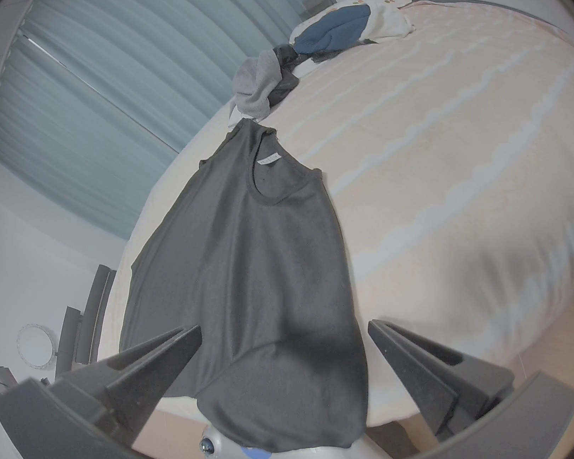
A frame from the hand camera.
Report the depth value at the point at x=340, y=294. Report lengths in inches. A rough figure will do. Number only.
4
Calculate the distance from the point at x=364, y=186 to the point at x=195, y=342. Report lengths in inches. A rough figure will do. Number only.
6
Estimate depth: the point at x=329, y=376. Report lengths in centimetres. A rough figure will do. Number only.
9
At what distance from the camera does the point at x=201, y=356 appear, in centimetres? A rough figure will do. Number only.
15
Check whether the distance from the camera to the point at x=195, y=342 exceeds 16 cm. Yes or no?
no
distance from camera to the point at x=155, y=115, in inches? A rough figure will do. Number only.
46
